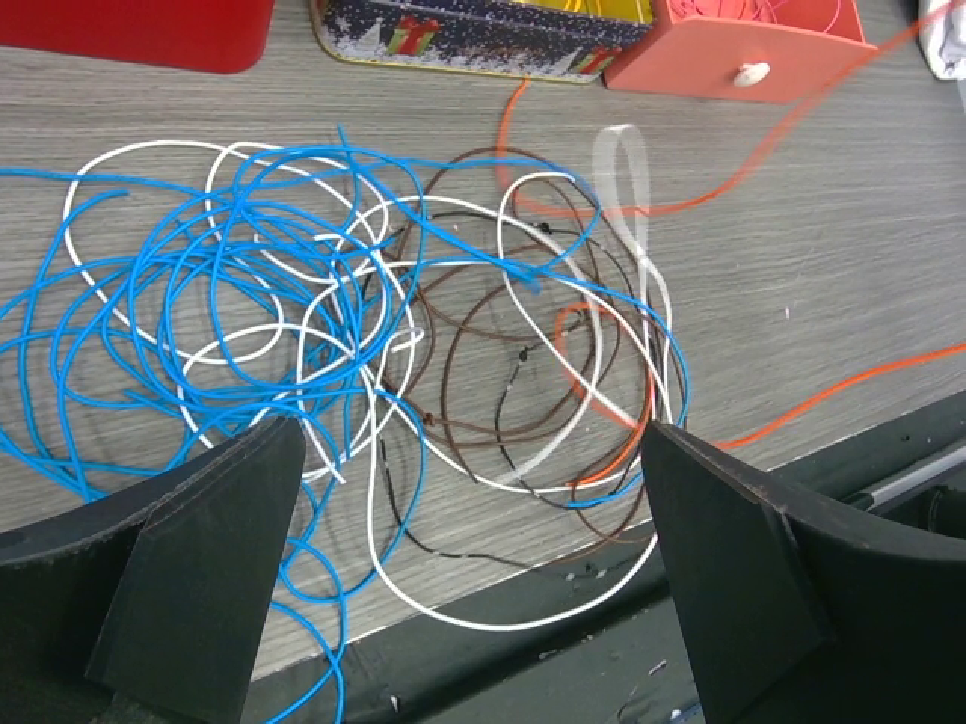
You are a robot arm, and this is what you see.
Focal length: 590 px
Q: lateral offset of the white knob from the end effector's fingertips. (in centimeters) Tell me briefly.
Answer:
About 17.3 cm right.
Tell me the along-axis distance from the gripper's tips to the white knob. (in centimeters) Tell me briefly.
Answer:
The white knob: 28.9 cm.
